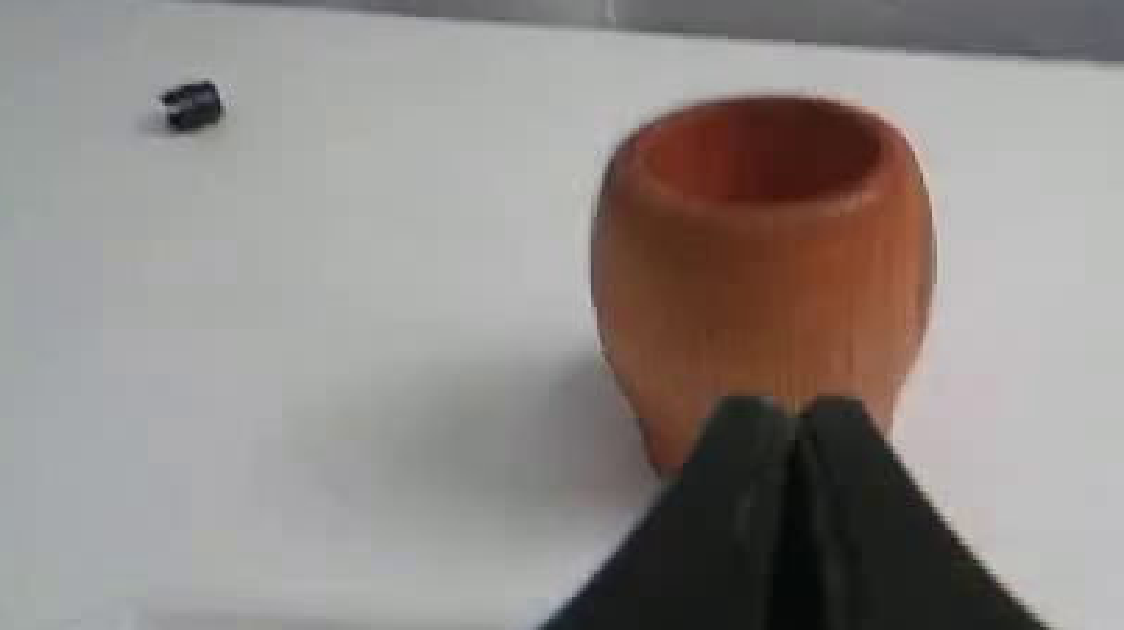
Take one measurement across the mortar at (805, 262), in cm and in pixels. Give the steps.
Physical size ≈ 10.0 cm
Edges: (595, 303), (932, 238)
Size in the image = sqrt((932 - 595)^2 + (303 - 238)^2) = 343 px
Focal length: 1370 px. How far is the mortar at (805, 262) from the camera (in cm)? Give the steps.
Depth = focal length * physical size / size in the image = 1370 * 10.0 / 343 = 39.9 cm
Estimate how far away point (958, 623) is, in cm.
7.9
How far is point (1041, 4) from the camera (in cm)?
84.1
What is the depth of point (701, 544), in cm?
8.9
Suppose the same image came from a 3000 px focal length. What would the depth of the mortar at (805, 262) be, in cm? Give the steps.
Depth = focal length * physical size / size in the image = 3000 * 10.0 / 343 = 87.5 cm
